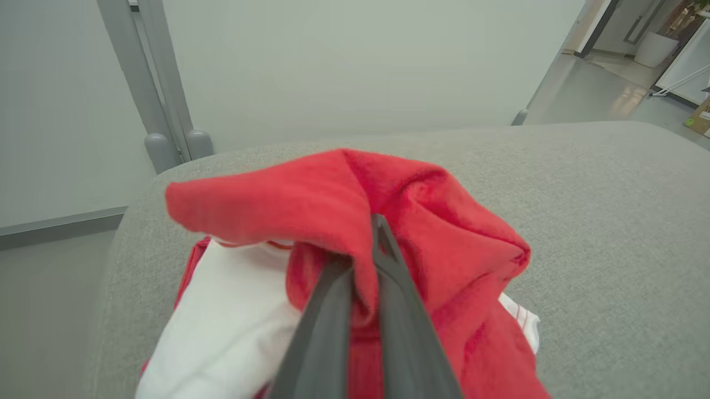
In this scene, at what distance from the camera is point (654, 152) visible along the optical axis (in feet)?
1.491

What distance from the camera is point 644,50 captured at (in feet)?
11.024

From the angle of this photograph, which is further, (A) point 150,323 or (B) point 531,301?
(B) point 531,301

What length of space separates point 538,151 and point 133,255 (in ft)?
1.573

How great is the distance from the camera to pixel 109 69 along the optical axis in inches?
15.87

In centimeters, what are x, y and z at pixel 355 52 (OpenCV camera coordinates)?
(0.3, -29.1, 53.9)

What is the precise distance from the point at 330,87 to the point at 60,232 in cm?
65.4

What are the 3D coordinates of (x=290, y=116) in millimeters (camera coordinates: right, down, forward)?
(-135, -174, 578)

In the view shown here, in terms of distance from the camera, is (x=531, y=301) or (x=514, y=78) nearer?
(x=531, y=301)

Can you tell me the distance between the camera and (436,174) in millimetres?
116

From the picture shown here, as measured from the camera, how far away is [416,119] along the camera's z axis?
28.63 inches

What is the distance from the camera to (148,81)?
43.7 centimetres

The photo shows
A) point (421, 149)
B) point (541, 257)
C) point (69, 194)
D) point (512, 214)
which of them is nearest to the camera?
point (541, 257)

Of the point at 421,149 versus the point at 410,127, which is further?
the point at 410,127

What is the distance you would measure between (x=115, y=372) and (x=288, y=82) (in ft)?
1.631

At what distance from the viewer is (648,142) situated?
1.605 ft

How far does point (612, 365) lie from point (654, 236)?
0.191 m

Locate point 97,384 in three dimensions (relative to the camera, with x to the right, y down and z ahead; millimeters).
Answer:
(-154, 113, 153)

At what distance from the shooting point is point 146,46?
405 mm

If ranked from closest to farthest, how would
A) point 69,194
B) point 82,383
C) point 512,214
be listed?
point 82,383 < point 512,214 < point 69,194

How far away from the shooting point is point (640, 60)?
3424 millimetres

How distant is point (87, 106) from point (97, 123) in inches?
1.30

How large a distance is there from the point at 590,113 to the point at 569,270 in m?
2.396
